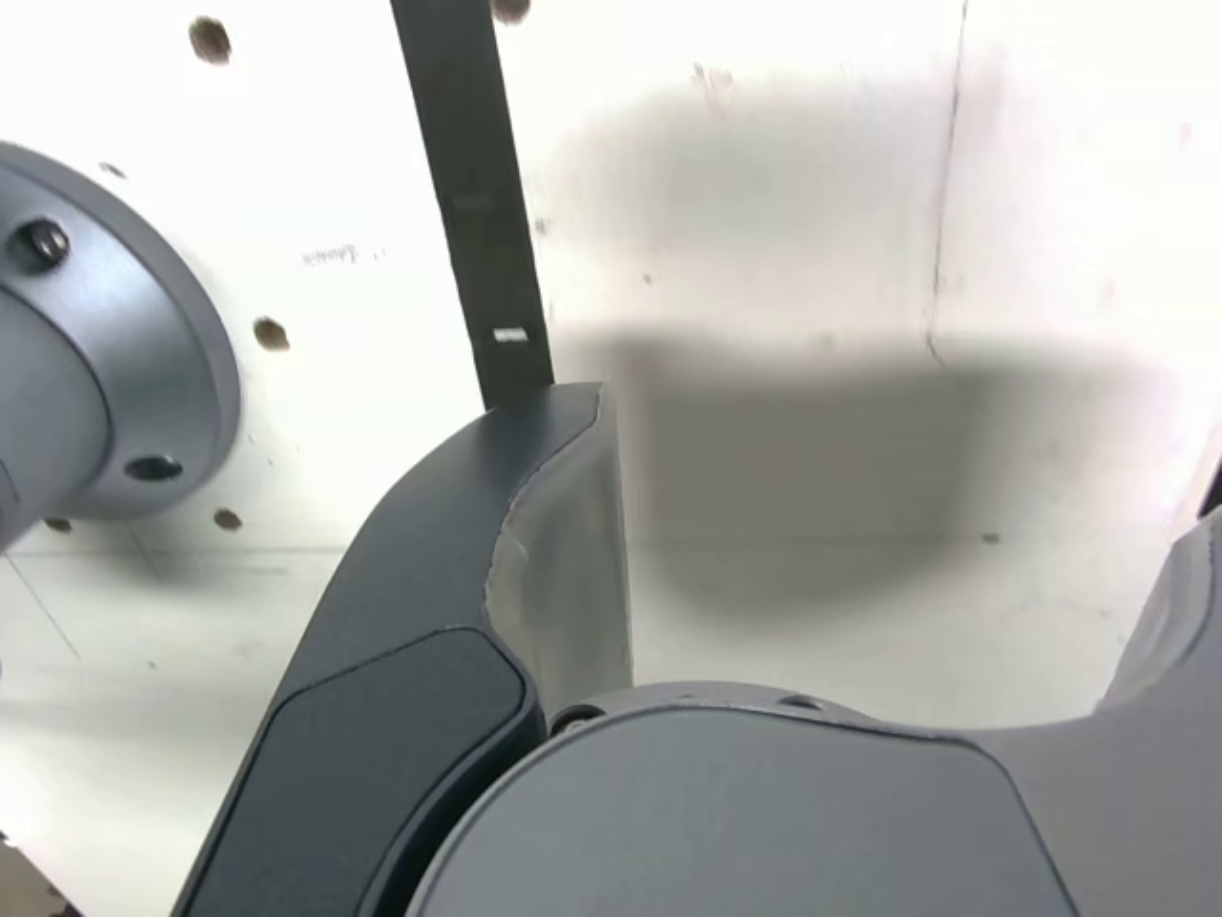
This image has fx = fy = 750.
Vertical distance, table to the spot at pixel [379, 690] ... 12.5 centimetres.
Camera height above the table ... 16.9 centimetres.
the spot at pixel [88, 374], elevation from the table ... 2.3 centimetres.
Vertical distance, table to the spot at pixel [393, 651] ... 12.0 centimetres.
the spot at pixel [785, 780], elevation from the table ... 13.5 centimetres.
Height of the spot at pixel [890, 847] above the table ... 14.0 centimetres.
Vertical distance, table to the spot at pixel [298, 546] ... 0.0 centimetres.
